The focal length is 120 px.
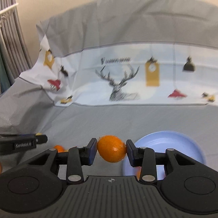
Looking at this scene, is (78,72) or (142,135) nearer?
(142,135)

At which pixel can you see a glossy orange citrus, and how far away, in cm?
(112,148), 12.5 cm

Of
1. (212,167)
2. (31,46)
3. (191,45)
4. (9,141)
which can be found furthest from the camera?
(31,46)

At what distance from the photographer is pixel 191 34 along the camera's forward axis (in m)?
0.37

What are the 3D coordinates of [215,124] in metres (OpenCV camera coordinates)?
(0.353, 0.049, 0.302)

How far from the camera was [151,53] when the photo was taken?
0.46 m

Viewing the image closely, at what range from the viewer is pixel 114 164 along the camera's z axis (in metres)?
0.29

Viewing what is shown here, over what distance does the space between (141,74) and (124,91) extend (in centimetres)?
10.7

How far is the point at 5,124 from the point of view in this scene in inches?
11.13

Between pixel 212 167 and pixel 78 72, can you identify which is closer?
pixel 212 167

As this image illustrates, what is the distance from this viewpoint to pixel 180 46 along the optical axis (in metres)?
0.41

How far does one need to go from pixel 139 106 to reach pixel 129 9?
406mm

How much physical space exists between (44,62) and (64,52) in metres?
0.11

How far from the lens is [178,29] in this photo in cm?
37.7

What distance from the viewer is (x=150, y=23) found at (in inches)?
15.80

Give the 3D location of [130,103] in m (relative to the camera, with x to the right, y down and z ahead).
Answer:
(0.081, -0.021, 0.464)

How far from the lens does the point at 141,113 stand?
1.353ft

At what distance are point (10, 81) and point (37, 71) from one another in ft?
1.42
